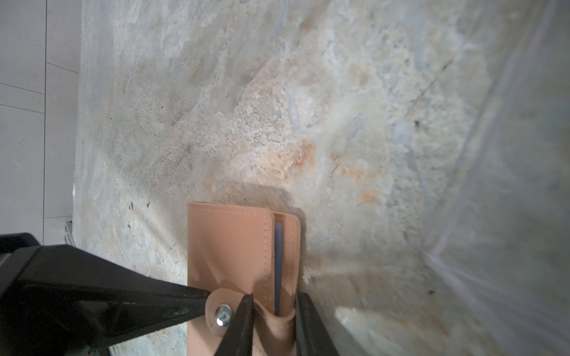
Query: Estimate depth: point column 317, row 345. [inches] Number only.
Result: 2.4
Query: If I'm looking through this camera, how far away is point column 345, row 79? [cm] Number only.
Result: 8.4
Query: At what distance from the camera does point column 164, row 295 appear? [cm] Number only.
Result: 10.0
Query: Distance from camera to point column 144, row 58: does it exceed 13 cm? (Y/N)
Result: Y
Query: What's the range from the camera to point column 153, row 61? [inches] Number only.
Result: 7.8
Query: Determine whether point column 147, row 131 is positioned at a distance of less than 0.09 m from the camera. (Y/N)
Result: N
